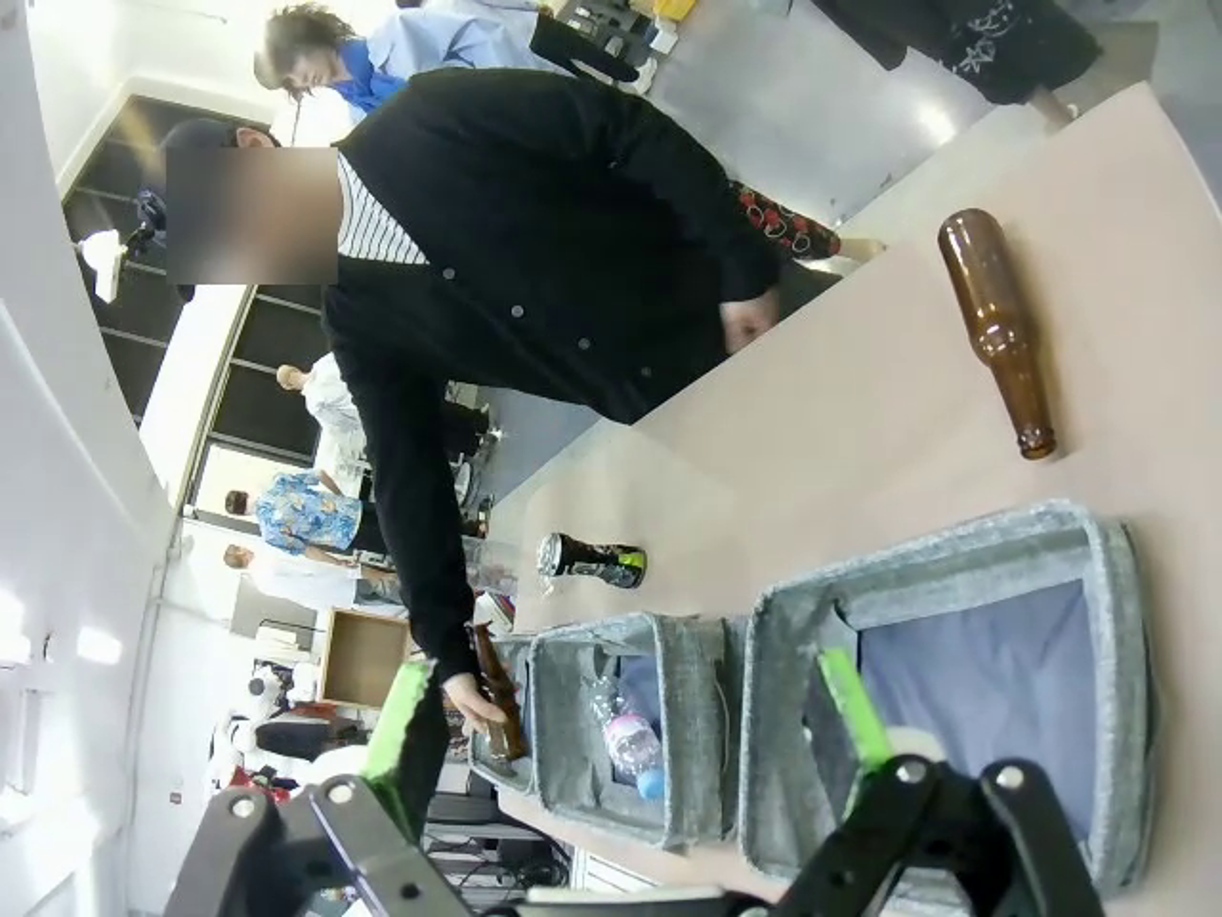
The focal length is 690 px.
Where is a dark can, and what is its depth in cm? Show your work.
Position in the image: (617, 564)
Opposite edges: (538, 552), (644, 569)
Span in pixels = √((644 - 538)² + (569 - 552)²) = 107 px
Actual span ≈ 13.3 cm
Distance = focal length · actual span / span in pixels = 690 · 13.3 / 107 = 85.8 cm
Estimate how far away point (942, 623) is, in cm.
44.0
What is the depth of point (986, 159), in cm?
134.4
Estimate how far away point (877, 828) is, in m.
0.093
